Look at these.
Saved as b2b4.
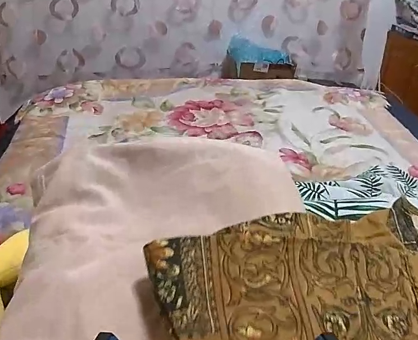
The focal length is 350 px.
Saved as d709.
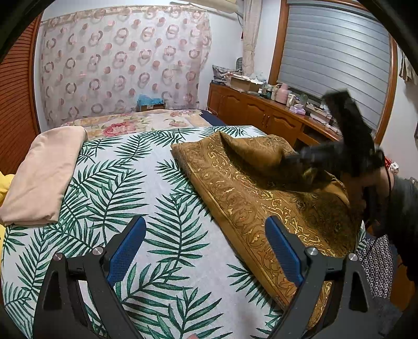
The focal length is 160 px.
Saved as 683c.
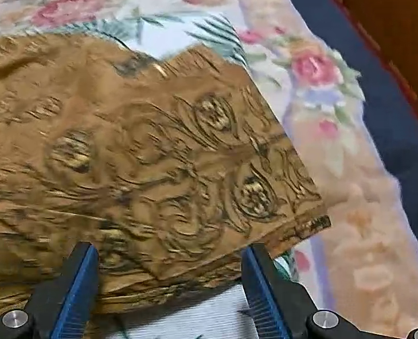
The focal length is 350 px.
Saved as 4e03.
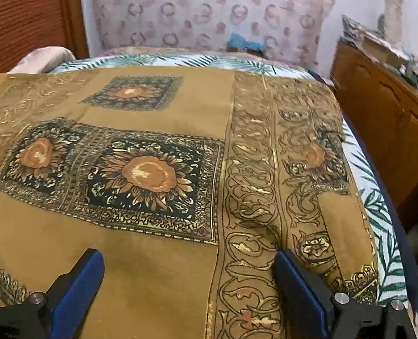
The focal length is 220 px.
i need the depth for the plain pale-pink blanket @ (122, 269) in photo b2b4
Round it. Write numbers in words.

sixteen centimetres

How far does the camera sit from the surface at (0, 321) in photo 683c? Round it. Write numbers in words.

seven centimetres

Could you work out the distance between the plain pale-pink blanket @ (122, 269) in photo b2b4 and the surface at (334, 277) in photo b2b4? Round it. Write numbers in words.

eleven centimetres

